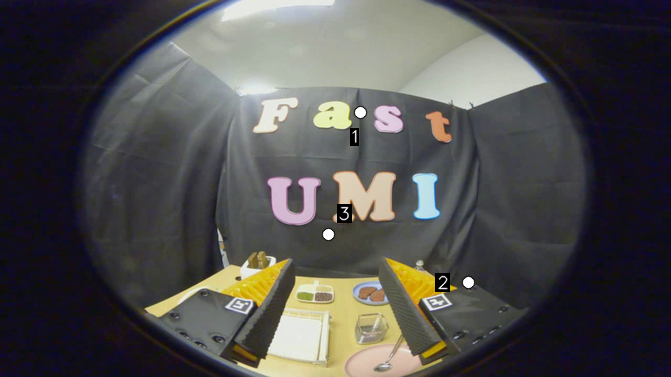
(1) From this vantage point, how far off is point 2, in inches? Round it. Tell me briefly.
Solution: Looks like 33 inches.
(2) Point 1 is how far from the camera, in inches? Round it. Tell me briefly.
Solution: Approximately 43 inches.
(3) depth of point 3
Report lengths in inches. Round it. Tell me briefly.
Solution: Its depth is about 39 inches.
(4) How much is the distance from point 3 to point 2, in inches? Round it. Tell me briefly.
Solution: They're about 46 inches apart.
